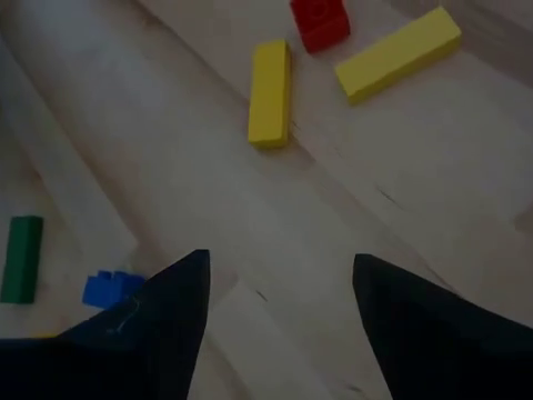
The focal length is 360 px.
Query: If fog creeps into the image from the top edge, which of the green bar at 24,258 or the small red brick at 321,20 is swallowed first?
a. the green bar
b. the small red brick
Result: b
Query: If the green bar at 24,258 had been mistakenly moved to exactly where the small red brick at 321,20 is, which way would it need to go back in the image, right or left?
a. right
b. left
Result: b
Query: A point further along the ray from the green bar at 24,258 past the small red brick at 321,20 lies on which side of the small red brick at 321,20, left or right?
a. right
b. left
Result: a
